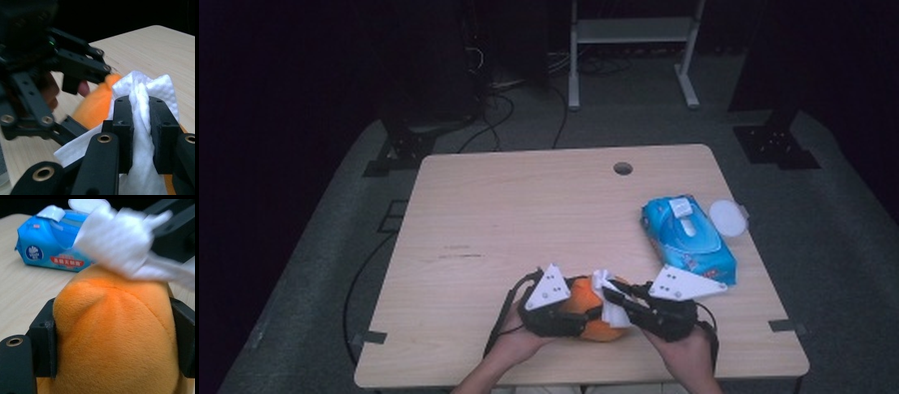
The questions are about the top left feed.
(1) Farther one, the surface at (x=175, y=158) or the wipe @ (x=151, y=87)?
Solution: the wipe @ (x=151, y=87)
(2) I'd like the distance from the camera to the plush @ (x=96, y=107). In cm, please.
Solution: around 13.2 centimeters
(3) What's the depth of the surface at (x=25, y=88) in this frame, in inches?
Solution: around 5.4 inches
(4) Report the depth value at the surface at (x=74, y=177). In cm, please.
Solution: around 6.5 centimeters
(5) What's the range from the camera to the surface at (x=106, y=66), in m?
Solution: around 0.173 meters
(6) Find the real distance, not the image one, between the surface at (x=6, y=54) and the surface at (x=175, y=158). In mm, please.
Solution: around 135 millimeters
